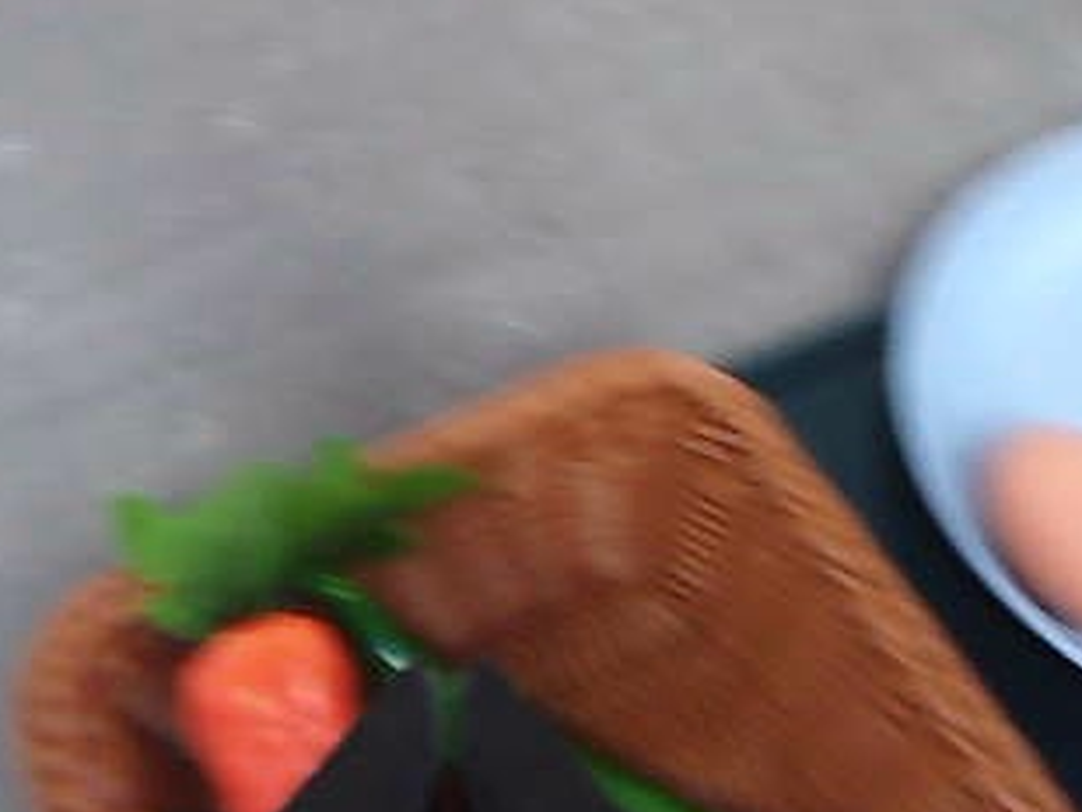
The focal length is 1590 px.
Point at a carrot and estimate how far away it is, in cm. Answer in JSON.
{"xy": [271, 687], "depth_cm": 36.1}
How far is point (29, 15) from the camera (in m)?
0.614
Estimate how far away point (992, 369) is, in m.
0.474
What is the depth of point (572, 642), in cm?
43.4
